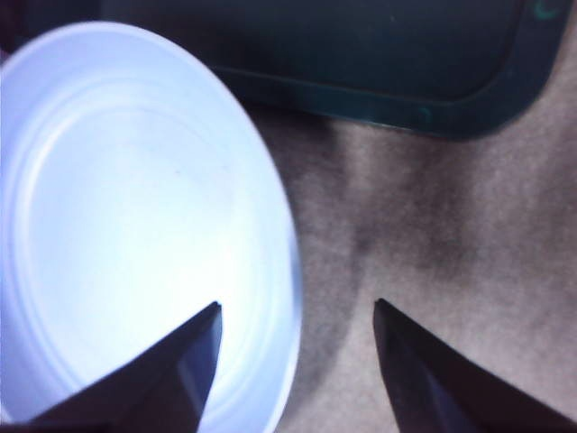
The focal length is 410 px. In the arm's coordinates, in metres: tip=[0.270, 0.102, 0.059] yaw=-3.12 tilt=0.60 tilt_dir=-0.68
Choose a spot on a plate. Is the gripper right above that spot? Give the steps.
Plate: at (147, 212)
Where the gripper would land: (340, 293)
Offset right in the picture ≈ -0.090 m
Offset up in the picture ≈ 0.030 m
Picture right, in the arm's axes = (cos(yaw), sin(yaw)) = (cos(-3.12), sin(-3.12)) = (-1.000, -0.022)
Picture up, in the arm's axes = (-sin(yaw), cos(yaw)) = (0.022, -1.000)
Move = offset right × picture right + offset up × picture up = -0.090 × (-1.000, -0.022) + 0.030 × (0.022, -1.000) = (0.091, -0.028) m
New position = tip + move = (0.270, 0.102) + (0.091, -0.028) = (0.361, 0.074) m
Distance to move = √(0.091² + (-0.028)²) = 0.095 m
Lined up (within 0.02 m)? 0.095 ≥ 0.02, so no
